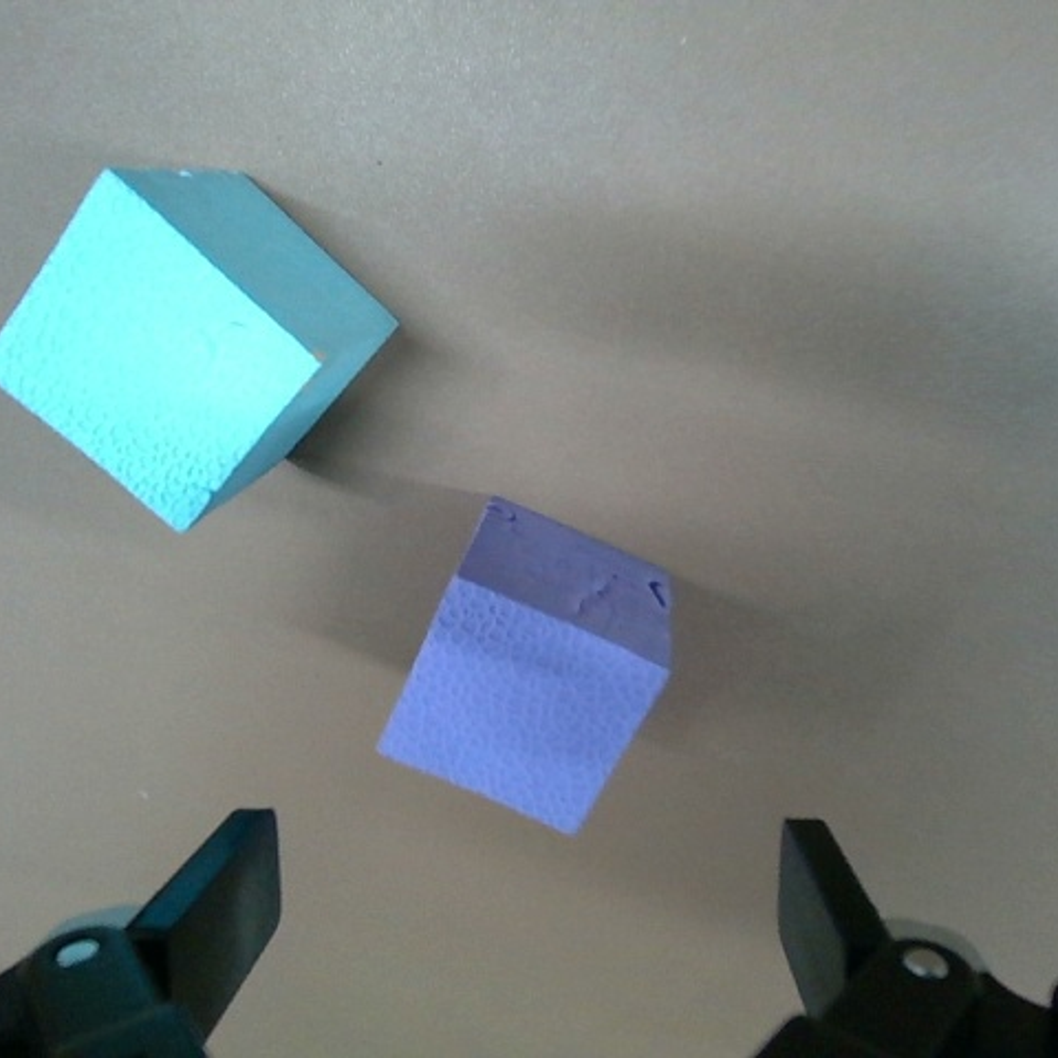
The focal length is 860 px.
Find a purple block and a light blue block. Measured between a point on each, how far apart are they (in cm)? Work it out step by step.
Purple block: pixel (541, 671), depth ≈ 21.5 cm
Light blue block: pixel (188, 331), depth ≈ 18.7 cm
Difference in the image plane ≈ 11.0 cm
Depth difference = 21.5 - 18.7 = 2.8 cm
Distance = √(difference in the image plane² + depth difference²) = √(11.0² + 2.8²) = 11.4 cm
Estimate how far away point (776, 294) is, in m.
0.234
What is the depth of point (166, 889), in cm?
12.1
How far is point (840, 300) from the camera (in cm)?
23.3
